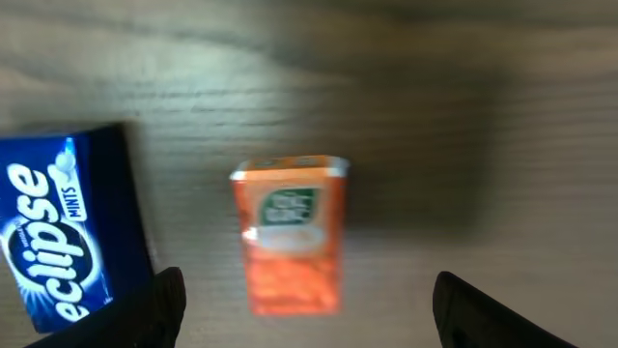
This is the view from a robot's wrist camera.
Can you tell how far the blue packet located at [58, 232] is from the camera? 11.0 centimeters.
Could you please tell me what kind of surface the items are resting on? A dark wooden surface
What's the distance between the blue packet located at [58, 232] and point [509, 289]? 19.6 centimeters.
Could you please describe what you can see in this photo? A small orange Tic Tac container lies on a dark wooden surface, with a blue box of Eclipse mints to its left. The dark tips of a gripper show at the bottom of the view, and the picture is somewhat blurry.
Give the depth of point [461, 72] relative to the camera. 12.0 centimeters.
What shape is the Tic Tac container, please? It is a rectangular box shape.
